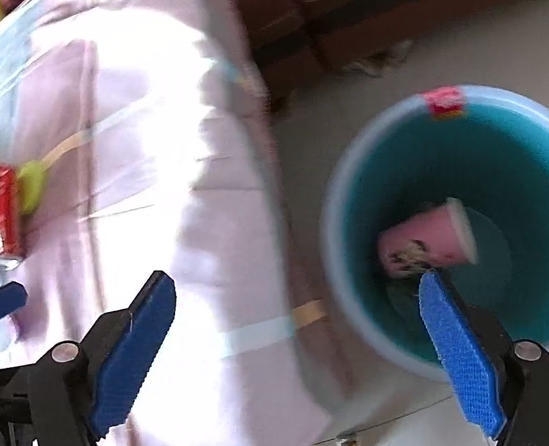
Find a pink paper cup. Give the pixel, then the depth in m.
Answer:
(428,239), 0.335 m

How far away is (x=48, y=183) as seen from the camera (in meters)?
0.321

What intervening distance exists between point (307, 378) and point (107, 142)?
248 mm

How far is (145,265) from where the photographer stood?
0.254 metres

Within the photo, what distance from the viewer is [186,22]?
0.291 meters

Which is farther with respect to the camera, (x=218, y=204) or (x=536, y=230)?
(x=536, y=230)

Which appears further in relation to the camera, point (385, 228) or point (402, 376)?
point (402, 376)

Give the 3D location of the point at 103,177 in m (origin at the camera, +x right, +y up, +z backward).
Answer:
(-0.143, 0.035, -0.294)

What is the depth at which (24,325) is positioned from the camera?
290 millimetres

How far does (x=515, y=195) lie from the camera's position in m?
0.350

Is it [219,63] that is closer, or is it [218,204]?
[218,204]

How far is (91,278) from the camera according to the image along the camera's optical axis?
0.272 m

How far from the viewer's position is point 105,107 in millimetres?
319

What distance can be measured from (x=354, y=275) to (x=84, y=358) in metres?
0.233

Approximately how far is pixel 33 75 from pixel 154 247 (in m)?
0.344

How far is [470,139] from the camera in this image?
0.318 m

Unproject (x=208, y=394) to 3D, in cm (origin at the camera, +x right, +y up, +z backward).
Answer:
(-4.1, -10.6, -21.7)

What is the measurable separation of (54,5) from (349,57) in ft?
1.746
